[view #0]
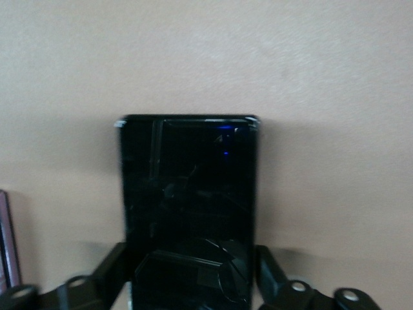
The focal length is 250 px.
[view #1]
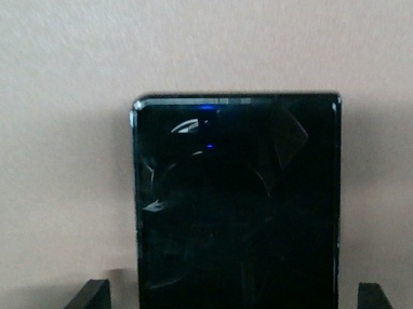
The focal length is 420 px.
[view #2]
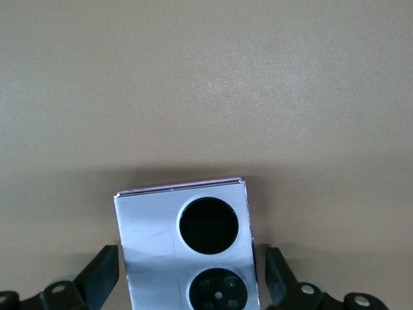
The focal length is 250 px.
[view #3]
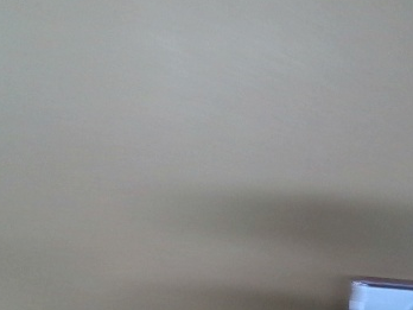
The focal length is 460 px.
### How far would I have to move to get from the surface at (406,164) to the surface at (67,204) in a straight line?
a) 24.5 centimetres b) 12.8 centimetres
a)

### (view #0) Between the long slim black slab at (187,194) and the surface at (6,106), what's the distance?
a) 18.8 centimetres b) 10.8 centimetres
b)

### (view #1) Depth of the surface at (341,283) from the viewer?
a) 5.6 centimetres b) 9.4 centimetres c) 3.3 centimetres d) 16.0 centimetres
d)

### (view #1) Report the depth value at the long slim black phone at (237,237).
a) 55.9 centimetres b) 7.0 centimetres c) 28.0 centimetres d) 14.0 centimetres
d)

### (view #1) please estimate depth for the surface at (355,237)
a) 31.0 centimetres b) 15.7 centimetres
b)

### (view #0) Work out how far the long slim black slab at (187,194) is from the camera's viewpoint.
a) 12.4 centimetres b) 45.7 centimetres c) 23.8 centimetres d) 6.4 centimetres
a)

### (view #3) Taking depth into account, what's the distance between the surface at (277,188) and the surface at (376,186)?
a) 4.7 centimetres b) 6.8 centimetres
b)

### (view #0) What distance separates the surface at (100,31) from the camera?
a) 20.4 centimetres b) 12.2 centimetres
b)

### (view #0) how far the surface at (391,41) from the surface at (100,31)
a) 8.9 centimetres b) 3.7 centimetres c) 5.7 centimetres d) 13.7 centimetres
d)

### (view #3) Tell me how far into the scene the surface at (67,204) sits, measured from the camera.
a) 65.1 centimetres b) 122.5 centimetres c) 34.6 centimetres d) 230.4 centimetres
c)

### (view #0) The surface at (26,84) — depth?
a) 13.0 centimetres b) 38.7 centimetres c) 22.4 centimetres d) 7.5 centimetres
a)

